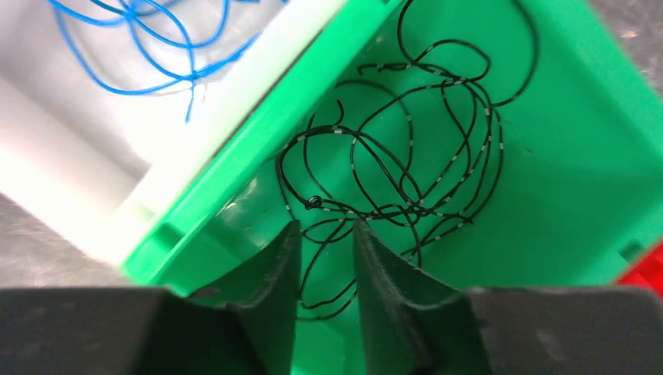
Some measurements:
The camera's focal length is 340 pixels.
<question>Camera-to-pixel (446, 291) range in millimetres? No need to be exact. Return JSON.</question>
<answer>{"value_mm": 73}</answer>
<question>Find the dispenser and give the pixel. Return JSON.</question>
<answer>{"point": null}</answer>
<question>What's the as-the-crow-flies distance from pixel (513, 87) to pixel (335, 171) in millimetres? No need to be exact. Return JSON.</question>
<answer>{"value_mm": 85}</answer>
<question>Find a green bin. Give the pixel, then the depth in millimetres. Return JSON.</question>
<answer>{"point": [563, 180], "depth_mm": 137}</answer>
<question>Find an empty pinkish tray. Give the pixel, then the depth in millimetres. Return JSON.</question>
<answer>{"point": null, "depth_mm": null}</answer>
